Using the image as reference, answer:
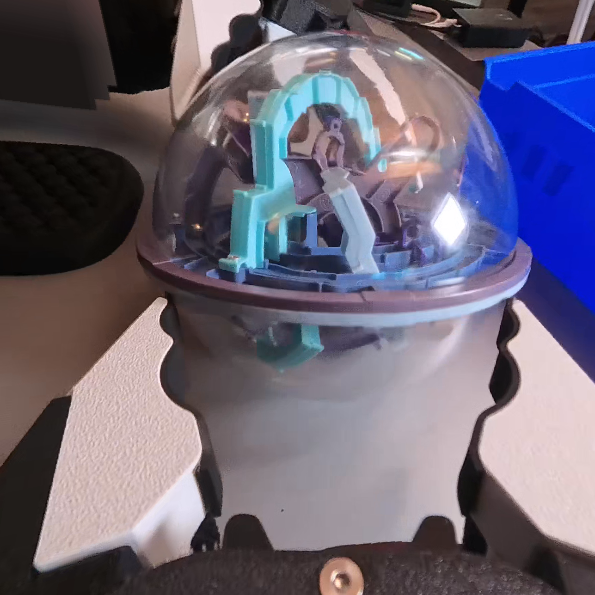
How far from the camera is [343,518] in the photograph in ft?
0.570

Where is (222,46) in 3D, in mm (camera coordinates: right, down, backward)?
(-31, -111, -181)

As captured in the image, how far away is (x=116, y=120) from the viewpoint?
39.5 cm

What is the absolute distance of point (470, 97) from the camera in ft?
0.454

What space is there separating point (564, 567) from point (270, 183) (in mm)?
118

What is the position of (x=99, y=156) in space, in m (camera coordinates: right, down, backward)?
(-0.151, -0.109, -0.325)

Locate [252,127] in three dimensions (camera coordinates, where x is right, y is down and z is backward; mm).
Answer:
(-13, -54, -126)

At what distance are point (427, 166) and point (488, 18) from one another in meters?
0.602

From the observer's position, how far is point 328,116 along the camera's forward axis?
128 millimetres

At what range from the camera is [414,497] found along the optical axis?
0.178m

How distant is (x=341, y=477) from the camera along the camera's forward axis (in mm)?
185

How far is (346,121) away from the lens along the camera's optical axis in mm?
127

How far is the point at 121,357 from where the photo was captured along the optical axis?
0.101 m

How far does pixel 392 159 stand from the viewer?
0.403 ft
